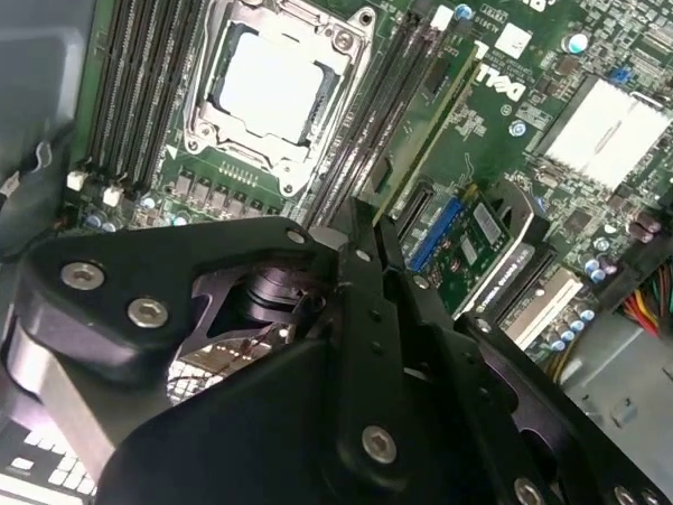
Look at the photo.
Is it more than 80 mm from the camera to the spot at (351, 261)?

Yes.

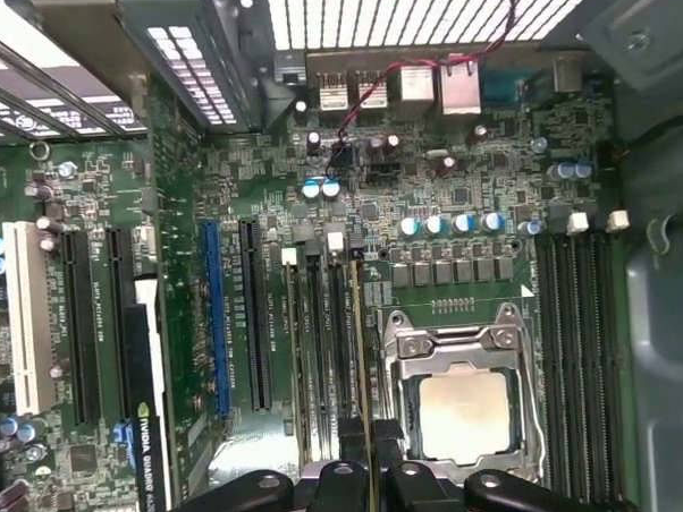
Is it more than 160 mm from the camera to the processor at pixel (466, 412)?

Yes.

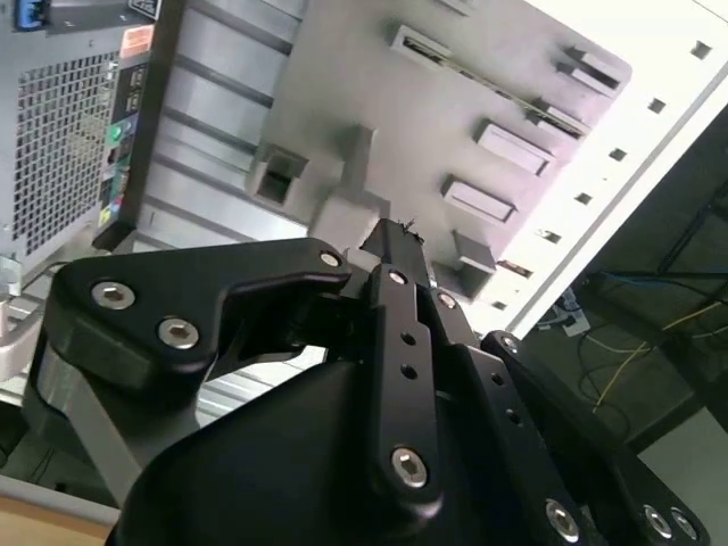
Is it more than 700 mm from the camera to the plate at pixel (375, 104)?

No.

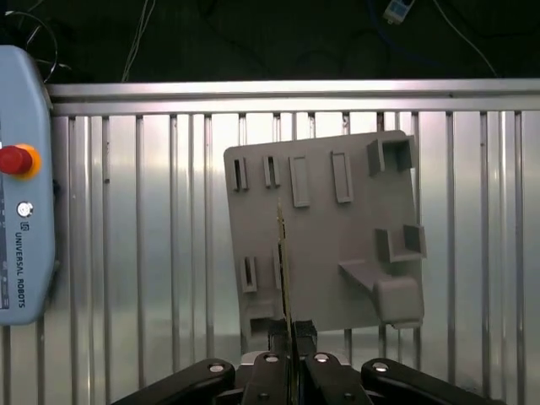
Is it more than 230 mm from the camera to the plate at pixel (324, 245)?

Yes.

